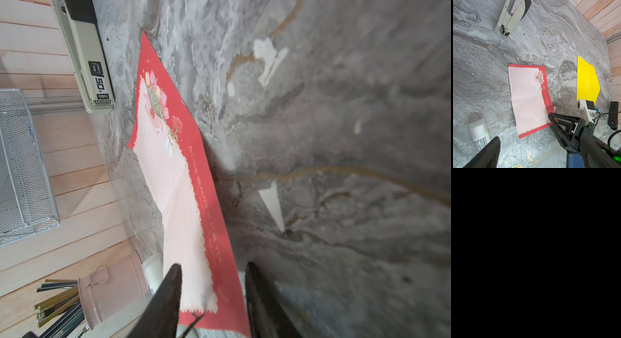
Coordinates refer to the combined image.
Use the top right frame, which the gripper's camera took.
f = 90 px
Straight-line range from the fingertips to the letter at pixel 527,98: 6.6 inches.
